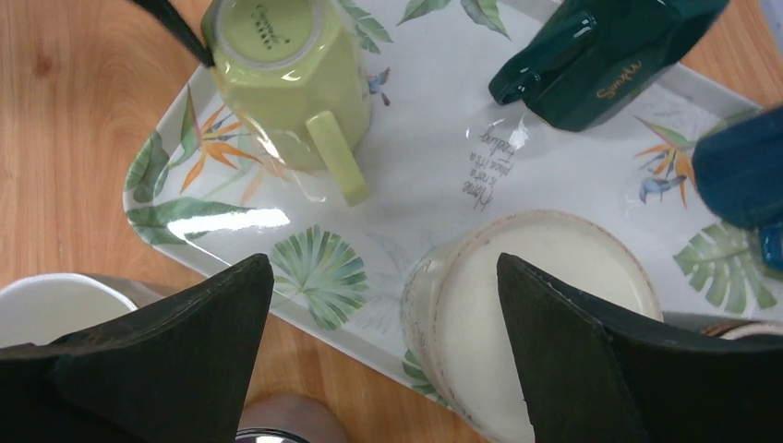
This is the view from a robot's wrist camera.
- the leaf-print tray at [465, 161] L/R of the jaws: right
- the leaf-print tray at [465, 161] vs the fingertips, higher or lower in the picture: higher
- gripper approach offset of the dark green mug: 14 cm
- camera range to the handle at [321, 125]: 20 cm
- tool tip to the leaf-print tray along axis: 14 cm
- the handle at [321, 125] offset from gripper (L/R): 3 cm to the left
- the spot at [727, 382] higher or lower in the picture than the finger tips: lower
